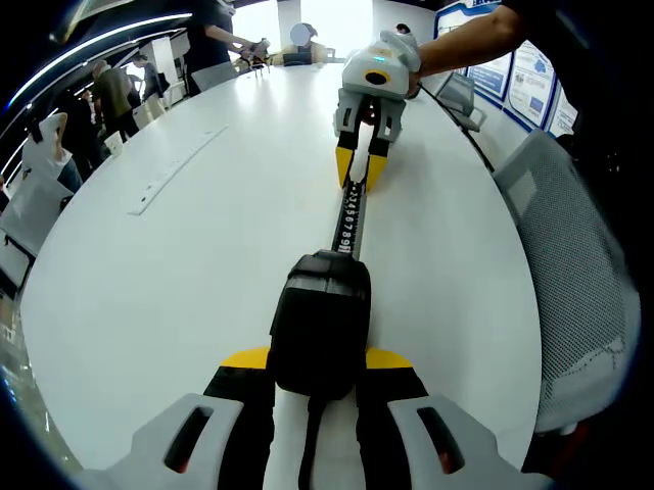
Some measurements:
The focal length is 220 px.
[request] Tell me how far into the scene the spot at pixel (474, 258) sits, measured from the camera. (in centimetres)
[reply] About 21.0 centimetres from the camera.
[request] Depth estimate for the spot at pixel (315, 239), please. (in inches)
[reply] The camera is 8.9 inches from the spot at pixel (315, 239).
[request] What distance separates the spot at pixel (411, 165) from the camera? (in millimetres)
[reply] Looks like 310 millimetres.
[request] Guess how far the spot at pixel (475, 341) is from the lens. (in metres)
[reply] Roughly 0.158 metres from the viewpoint.
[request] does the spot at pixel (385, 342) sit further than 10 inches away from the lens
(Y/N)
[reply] N
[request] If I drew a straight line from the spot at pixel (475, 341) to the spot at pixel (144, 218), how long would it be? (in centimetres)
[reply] 46.8 centimetres or so.
